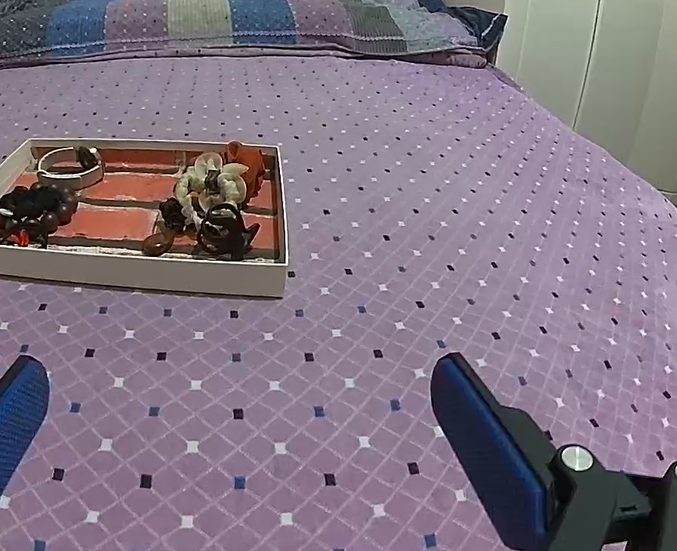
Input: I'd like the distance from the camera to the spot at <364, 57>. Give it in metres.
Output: About 1.20 m
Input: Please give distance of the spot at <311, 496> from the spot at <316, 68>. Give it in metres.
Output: About 1.00 m
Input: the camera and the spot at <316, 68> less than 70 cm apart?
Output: No
